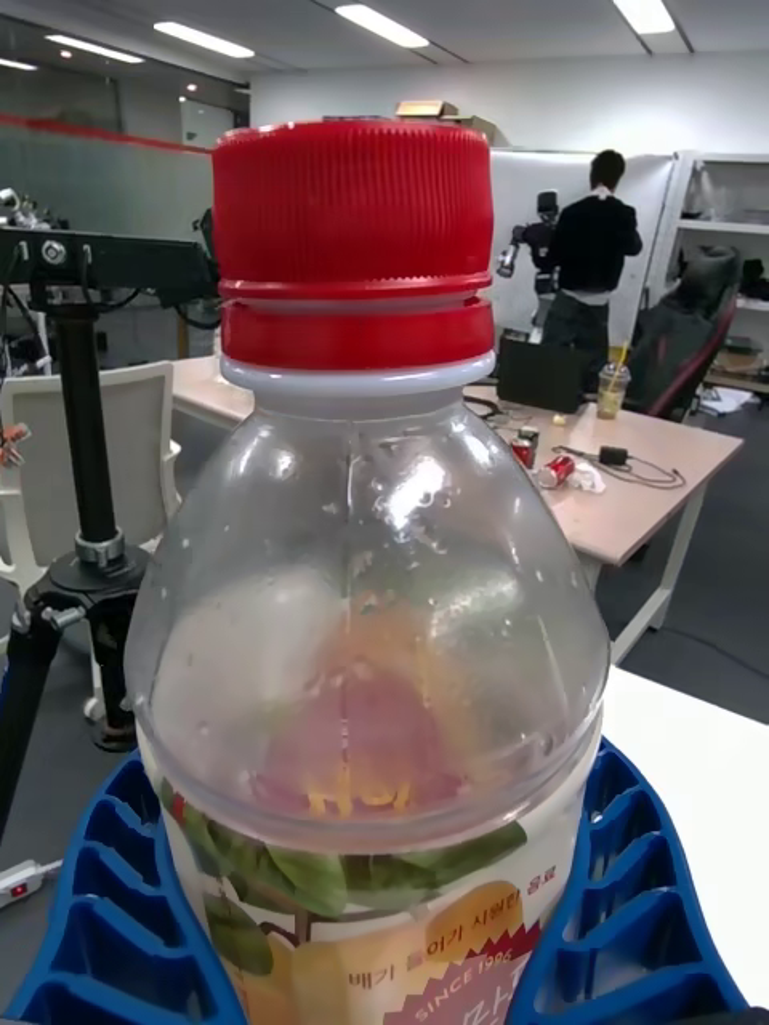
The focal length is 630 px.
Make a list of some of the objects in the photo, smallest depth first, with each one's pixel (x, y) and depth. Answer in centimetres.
- black tripod: [98, 582]; 59.4 cm
- red soda can: [523, 449]; 143.3 cm
- red soda can: [556, 471]; 147.2 cm
- red soda can: [532, 434]; 151.8 cm
- white office chair: [37, 497]; 152.7 cm
- plastic drink cup: [614, 380]; 199.7 cm
- black laptop: [551, 378]; 203.9 cm
- black gaming chair: [676, 341]; 253.2 cm
- whiteboard: [518, 176]; 530.7 cm
- white shelf: [686, 225]; 542.6 cm

